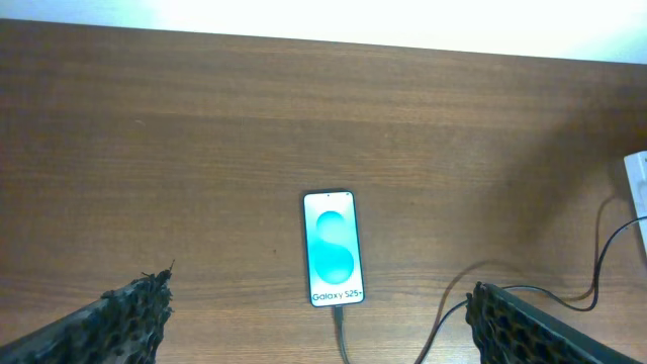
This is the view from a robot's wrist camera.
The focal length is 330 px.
Query: gripper aperture needed for the phone?
Result: roughly 7.7 centimetres
Query: depth from camera for the phone
Result: It's 46.0 centimetres away.
Query: The phone, length end to end?
Result: That's around 15.9 centimetres.
